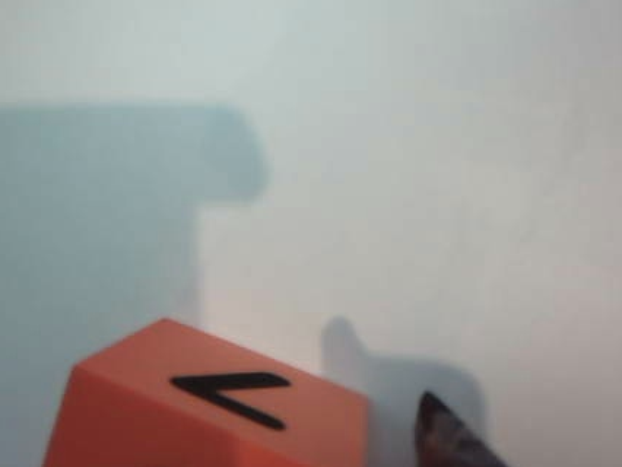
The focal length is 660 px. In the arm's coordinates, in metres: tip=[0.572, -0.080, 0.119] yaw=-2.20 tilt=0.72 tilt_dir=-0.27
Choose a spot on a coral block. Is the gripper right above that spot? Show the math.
Coral block: pixel (205, 419)
Where the gripper would land: (187, 395)
Gap right in the picture ≈ 0.005 m
Gap up in the picture ≈ -0.003 m
Picture right, in the arm's axes = (cos(yaw), sin(yaw)) = (cos(-2.20), sin(-2.20)) = (-0.589, -0.808)
Picture up, in the arm's axes = (-sin(yaw), cos(yaw)) = (0.808, -0.589)
Move = gap right * picture right + gap up * picture up = 0.005 * (-0.589, -0.808) + (-0.003) * (0.808, -0.589) = (-0.005, -0.002) m
Target = tip + move = (0.572, -0.080) + (-0.005, -0.002) = (0.567, -0.082) m
Distance to move = sqrt((-0.005)^2 + (-0.002)^2) = 0.005 m
Lined up (within 0.02 m)? 0.005 < 0.02, so yes
